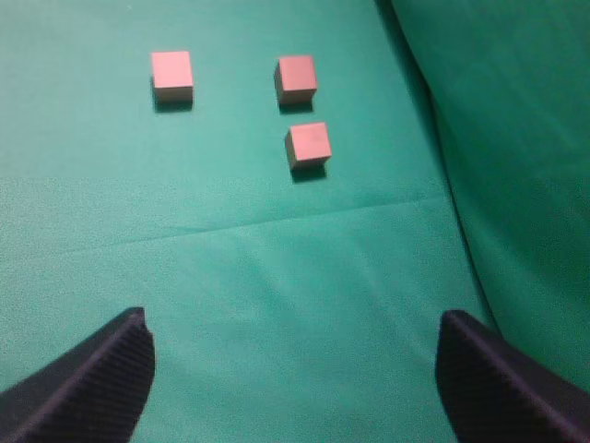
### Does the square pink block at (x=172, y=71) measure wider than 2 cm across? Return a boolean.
True

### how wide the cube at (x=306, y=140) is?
About 3.6 cm

